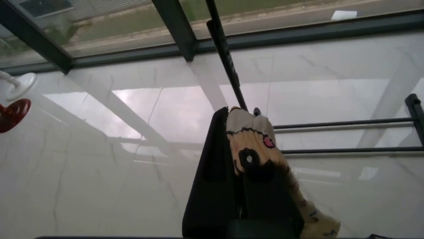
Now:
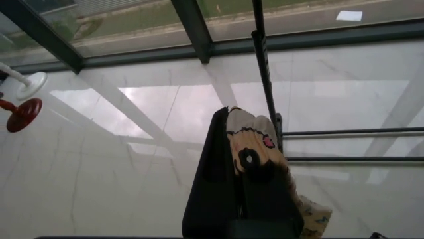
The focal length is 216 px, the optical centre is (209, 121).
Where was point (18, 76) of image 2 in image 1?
[7, 77]
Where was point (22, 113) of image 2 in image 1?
[10, 113]
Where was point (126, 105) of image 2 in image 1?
[112, 104]
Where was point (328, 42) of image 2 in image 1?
[308, 38]
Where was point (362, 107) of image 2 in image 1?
[340, 100]
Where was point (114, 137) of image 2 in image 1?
[100, 135]
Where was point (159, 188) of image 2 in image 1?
[140, 184]
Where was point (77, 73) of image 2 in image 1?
[65, 73]
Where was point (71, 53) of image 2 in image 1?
[61, 54]
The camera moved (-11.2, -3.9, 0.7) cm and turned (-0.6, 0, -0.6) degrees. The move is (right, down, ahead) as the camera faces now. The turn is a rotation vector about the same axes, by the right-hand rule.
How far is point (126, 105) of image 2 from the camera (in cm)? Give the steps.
In image 1: (112, 104)
Lens distortion: small
Without the rotation = (112, 104) rotated by (0.6, 0, 0.6) degrees = (112, 101)
Shift in x = 112 − 126 = -14 px
Pixels from centre = 112 − 209 = -97 px
Depth = (focal length × move right − pixels from centre × move ahead) ÷ shift = (216 × (-11.2) − (-97) × 0.7) ÷ (-14) = (-2419.2 − (-67.9)) ÷ (-14) = -2351.3 ÷ (-14) = 168.0 cm
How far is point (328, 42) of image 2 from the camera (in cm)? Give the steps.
In image 1: (308, 38)
Lens distortion: small
Without the rotation = (308, 38) rotated by (0.6, 0, 0.6) degrees = (309, 36)
Shift in x = 309 − 328 = -19 px
Pixels from centre = 309 − 209 = 100 px
Depth = (focal length × move right − pixels from centre × move ahead) ÷ shift = (216 × (-11.2) − 100 × 0.7) ÷ (-19) = (-2419.2 − 70) ÷ (-19) = -2489.2 ÷ (-19) = 131.0 cm
